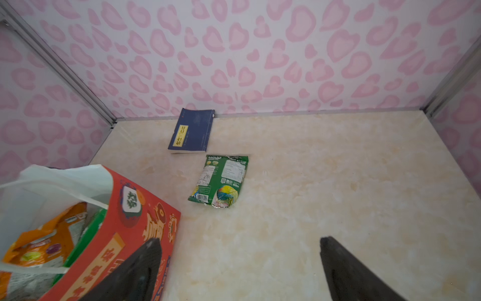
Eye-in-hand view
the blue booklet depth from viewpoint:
0.579 metres
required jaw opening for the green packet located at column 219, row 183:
0.116 metres
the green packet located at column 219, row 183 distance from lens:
0.445 metres
